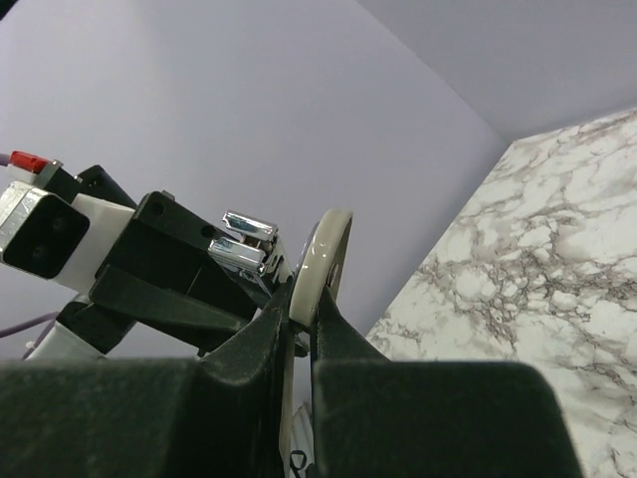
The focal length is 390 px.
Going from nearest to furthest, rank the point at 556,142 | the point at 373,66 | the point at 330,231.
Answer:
1. the point at 330,231
2. the point at 556,142
3. the point at 373,66

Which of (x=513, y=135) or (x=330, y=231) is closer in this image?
(x=330, y=231)

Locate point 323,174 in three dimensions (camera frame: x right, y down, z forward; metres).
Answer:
(0.006, -0.140, 0.827)

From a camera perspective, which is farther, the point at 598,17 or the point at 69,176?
the point at 598,17

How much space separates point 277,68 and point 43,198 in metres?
0.685

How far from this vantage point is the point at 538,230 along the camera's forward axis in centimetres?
58.6

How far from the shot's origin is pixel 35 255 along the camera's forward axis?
0.204 meters

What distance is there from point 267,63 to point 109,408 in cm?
85.4

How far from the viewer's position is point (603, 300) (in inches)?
16.46

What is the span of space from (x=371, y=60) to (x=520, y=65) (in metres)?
0.294

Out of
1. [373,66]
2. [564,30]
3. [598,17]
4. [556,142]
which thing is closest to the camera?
[598,17]

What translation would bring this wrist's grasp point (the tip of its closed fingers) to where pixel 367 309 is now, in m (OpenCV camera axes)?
(0.108, 0.130, 0.710)

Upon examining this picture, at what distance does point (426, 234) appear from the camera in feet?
2.867

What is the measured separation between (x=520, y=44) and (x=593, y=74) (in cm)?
12.4

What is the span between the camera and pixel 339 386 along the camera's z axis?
0.040 meters

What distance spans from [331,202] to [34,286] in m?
0.594

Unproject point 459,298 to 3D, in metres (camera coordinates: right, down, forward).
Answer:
(0.227, 0.094, 0.640)

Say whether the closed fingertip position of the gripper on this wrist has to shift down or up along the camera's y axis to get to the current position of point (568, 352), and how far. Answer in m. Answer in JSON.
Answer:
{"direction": "down", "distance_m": 0.099}

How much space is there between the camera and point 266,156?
803 millimetres

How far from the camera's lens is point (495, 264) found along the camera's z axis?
2.035ft

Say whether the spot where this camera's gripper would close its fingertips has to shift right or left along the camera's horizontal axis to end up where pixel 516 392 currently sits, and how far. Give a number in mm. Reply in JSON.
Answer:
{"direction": "right", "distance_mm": 22}

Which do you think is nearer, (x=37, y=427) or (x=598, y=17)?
(x=37, y=427)

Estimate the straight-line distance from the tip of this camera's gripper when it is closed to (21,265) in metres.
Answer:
0.157

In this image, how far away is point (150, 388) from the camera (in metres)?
0.035

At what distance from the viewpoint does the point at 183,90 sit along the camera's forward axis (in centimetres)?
76.6

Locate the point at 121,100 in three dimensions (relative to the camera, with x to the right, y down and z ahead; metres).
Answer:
(-0.384, -0.272, 0.746)

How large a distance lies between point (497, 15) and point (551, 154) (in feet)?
0.842
